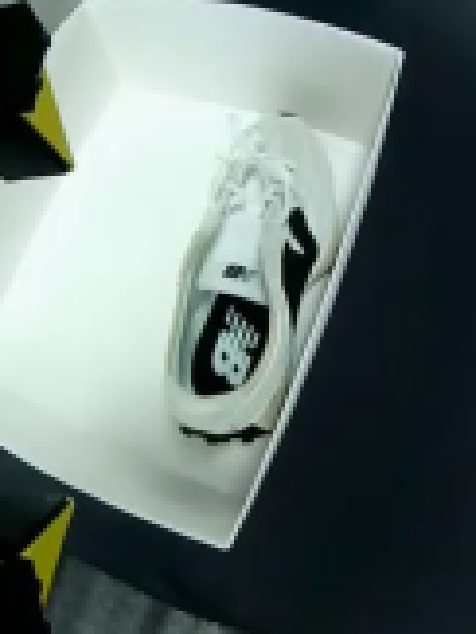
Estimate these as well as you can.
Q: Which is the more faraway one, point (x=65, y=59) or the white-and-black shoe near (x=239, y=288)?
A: point (x=65, y=59)
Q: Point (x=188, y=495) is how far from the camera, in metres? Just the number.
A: 0.303
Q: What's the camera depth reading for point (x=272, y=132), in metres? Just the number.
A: 0.360
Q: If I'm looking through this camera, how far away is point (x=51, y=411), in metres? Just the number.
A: 0.378
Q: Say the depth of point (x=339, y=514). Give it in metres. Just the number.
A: 0.341
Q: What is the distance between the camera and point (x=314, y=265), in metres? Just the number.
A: 0.365
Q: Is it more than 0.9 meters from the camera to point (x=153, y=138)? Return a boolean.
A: False
